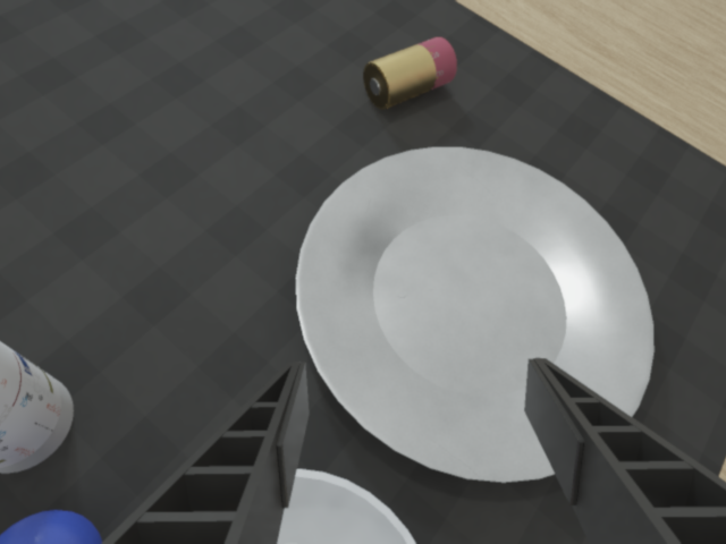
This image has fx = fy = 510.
Work out how far the plate near [466, 305] is from the camera's viewpoint. 29.9 centimetres
For my depth test, please say which of the battery near [410, 73] and the spot at pixel [378, 305] is the farther object. The battery near [410, 73]
Okay, the spot at pixel [710, 69] versus the spot at pixel [70, 493]: which one's closer to the camera? The spot at pixel [70, 493]
What's the range from the camera to the spot at pixel [89, 495]? 23.4 centimetres
